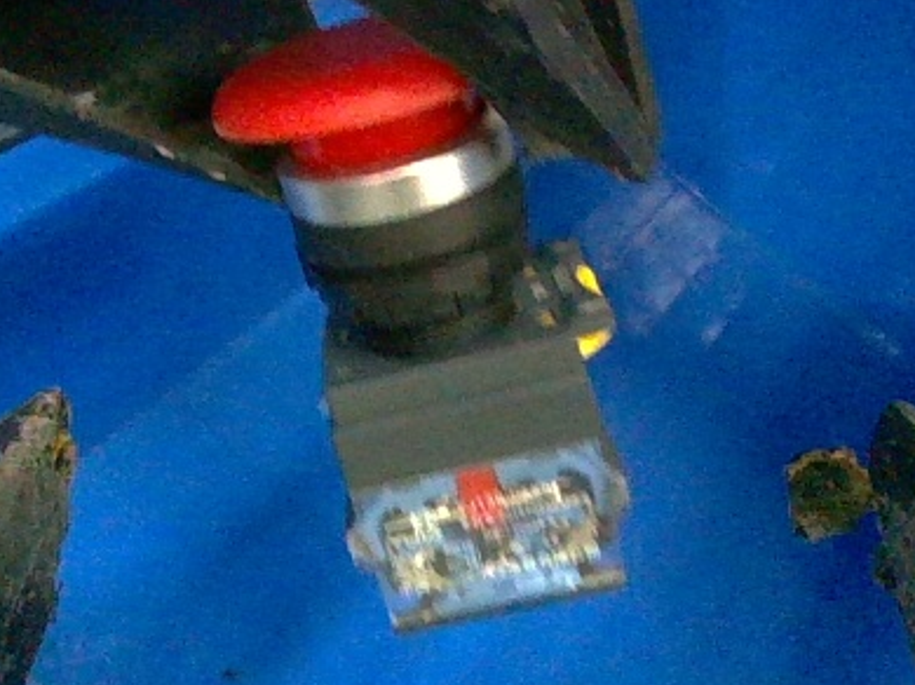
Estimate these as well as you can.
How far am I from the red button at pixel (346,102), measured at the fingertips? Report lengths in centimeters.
3.7 cm.
